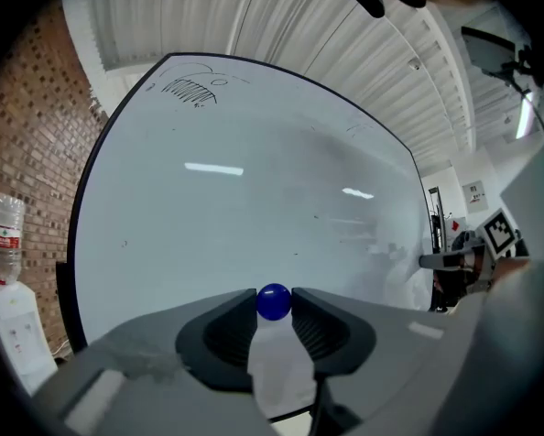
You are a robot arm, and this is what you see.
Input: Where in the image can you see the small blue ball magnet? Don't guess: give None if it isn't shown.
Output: (x=273, y=300)
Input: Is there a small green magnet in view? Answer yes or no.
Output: No
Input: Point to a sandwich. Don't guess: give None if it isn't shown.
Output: None
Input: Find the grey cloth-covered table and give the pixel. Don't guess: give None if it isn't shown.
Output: None
